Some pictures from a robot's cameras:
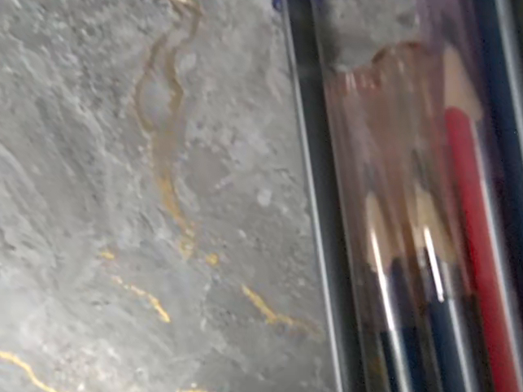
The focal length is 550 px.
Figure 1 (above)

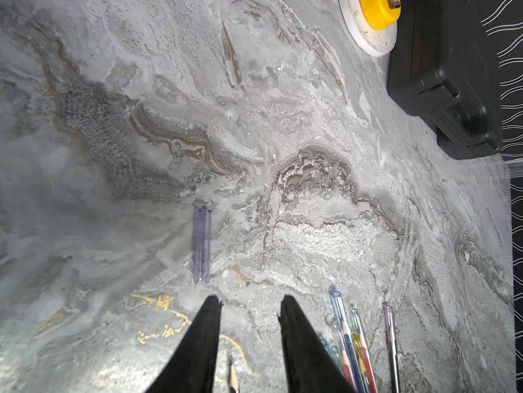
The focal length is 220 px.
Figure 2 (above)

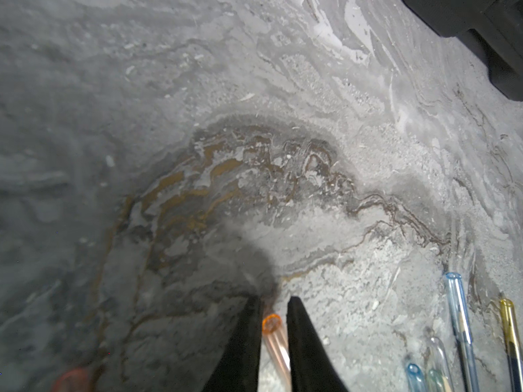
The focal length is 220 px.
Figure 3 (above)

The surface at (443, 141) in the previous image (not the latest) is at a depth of 38 cm.
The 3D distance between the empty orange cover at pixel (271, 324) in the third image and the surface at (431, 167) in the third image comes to 16 cm.
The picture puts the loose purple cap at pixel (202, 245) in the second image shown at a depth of 16 cm.
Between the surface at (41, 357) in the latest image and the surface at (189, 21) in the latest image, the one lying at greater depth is the surface at (189, 21) in the latest image.
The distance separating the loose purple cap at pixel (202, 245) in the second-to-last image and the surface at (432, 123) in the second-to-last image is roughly 42 cm.
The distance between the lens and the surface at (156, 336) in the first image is 12 cm.
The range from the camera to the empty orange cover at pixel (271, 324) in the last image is 10 cm.
